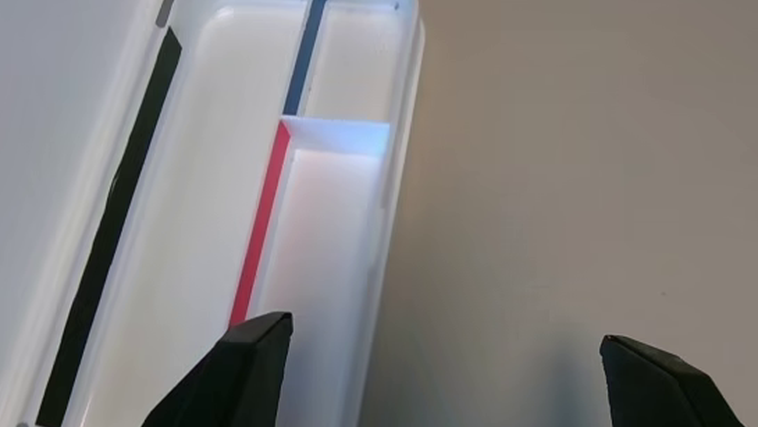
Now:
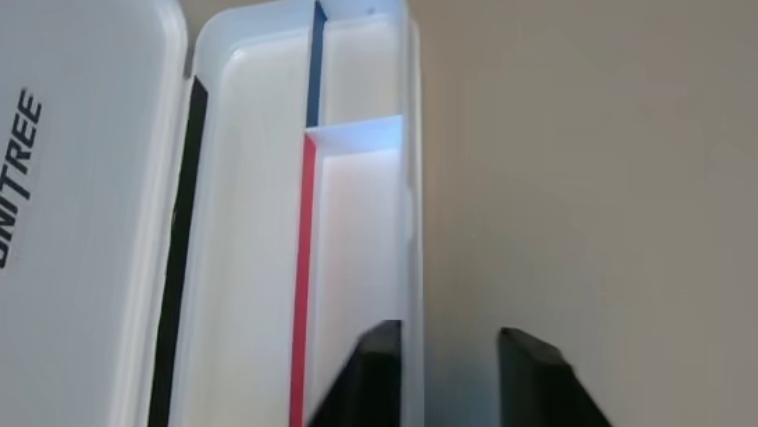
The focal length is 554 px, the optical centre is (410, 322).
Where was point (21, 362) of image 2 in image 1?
out of view
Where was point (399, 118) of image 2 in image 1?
[386, 127]
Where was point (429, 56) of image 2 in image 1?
[431, 61]
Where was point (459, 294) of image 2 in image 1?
[415, 319]
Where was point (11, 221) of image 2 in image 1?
out of view
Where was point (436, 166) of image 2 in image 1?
[416, 179]
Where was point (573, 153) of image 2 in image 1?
[558, 198]
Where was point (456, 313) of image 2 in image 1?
[408, 339]
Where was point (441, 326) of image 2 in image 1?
[390, 349]
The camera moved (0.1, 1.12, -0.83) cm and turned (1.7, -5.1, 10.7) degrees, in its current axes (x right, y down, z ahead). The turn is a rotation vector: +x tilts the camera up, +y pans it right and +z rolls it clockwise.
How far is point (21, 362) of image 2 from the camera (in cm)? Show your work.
Same point in image 1: out of view, so can't triangulate
Estimated depth ≈ 13.5 cm
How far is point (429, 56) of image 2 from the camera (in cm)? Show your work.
Same point in image 1: (431, 61)
Lens distortion: small
With the camera's turn undone = (431, 61) rotated by (-1.7, 5.1, -10.7) degrees = (433, 76)
Parallax in y = 76 - 56 = 20 px
Pixels from centre = 76 - 322 = -246 px
Depth = (focal length × move down - pixels from centre × move ahead) / parallax = (554 × 1.12 - (-246) × (-0.83)) / 20 = (620.48 - 204.18) / 20 = 416.3 / 20 = 20.8 cm
